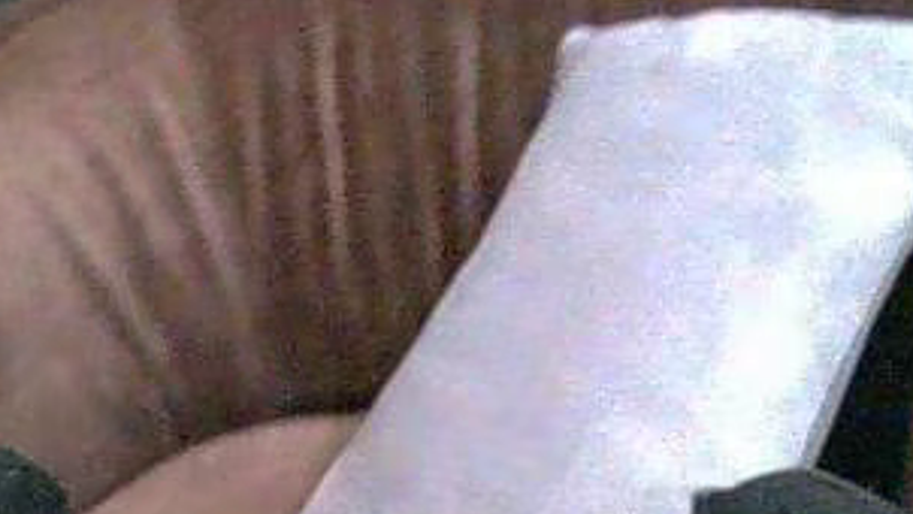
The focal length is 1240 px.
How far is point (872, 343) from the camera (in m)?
0.725
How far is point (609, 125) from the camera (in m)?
0.699
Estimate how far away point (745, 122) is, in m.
0.654
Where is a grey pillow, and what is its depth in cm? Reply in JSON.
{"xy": [736, 173], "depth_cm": 64.4}
